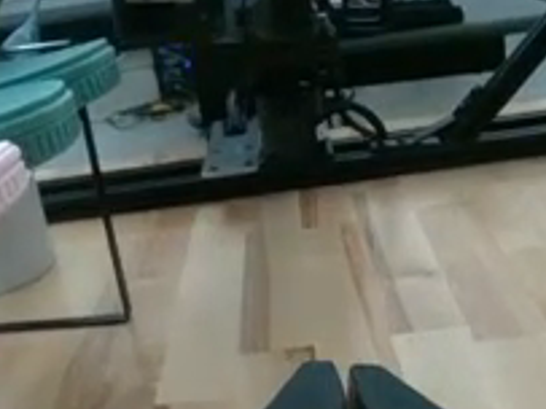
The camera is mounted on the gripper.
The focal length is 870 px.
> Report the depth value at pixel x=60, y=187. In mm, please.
676 mm.
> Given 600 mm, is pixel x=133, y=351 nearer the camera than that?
Yep.
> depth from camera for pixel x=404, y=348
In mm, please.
417 mm.
